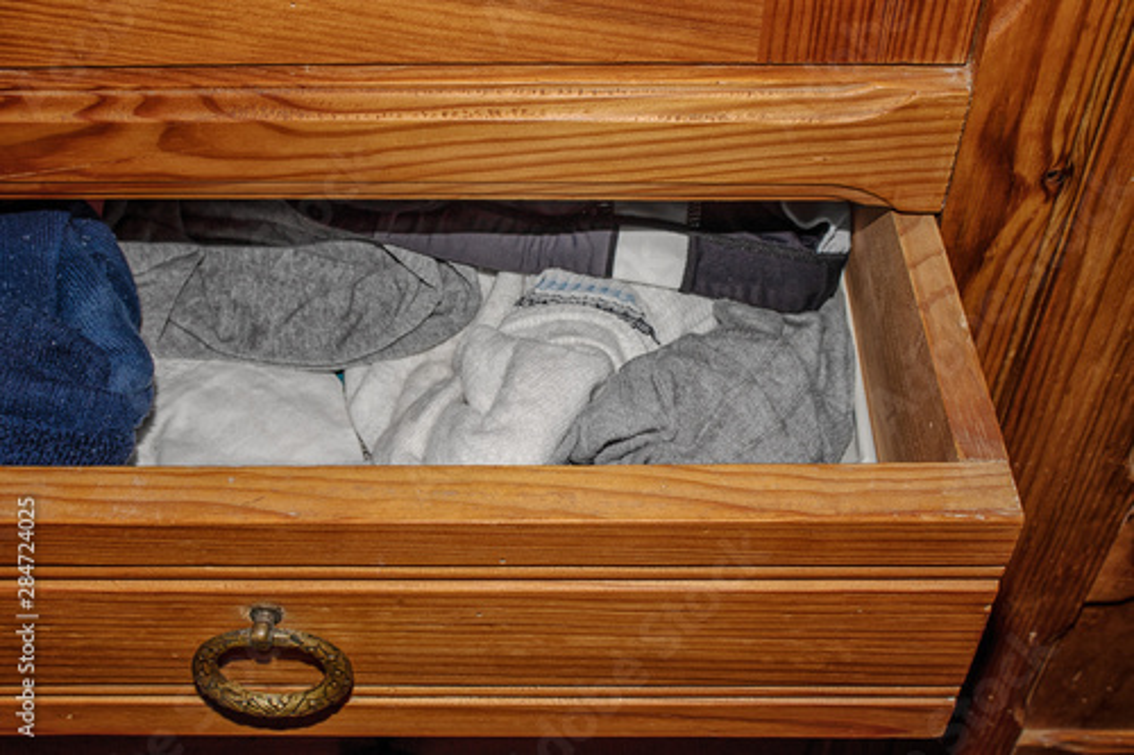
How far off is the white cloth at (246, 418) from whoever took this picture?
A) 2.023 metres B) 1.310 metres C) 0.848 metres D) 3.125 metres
C
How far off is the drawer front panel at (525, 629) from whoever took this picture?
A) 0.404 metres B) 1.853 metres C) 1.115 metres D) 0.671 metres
D
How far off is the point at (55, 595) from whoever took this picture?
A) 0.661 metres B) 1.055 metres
A
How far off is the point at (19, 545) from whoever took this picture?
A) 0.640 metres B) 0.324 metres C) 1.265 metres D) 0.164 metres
A
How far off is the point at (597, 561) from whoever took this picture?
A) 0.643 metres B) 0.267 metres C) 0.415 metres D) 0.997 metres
A
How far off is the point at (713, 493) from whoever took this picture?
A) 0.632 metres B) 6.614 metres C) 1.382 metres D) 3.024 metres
A
